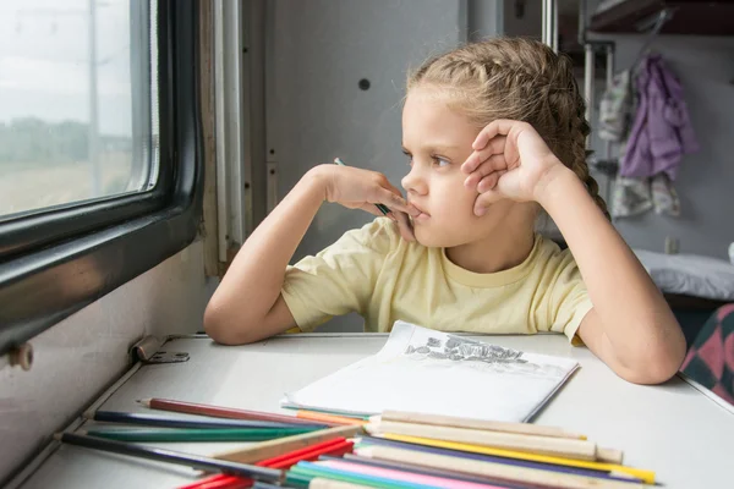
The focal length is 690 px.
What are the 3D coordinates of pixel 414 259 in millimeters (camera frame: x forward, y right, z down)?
(1058, 72, 23)

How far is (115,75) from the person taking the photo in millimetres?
1071

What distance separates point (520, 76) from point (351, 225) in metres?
0.74

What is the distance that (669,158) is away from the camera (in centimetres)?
338

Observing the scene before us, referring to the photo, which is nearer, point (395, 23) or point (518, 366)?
point (518, 366)

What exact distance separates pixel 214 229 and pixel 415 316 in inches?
21.6

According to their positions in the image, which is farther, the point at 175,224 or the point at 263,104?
the point at 263,104

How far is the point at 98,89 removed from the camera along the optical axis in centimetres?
101

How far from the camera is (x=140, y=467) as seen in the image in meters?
0.50

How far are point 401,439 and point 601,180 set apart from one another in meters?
3.29

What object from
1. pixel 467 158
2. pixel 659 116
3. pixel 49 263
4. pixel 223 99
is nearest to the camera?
pixel 49 263

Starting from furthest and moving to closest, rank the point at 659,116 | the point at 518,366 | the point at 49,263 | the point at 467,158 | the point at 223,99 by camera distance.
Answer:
the point at 659,116, the point at 223,99, the point at 467,158, the point at 518,366, the point at 49,263

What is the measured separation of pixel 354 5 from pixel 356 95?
205mm

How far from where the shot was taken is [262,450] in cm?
48

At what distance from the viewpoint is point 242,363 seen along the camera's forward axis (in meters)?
0.80

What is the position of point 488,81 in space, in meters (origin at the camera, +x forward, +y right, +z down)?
(0.99, 0.17, -0.23)

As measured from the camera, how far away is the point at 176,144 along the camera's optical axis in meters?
1.22

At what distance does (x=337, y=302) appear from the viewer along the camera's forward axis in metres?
1.01

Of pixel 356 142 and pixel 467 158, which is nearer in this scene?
pixel 467 158

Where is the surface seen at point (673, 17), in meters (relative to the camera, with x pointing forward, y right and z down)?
(3.19, 1.41, -1.04)

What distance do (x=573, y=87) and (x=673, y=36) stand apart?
2.87 metres

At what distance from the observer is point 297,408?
2.06ft

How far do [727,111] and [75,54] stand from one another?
351 cm
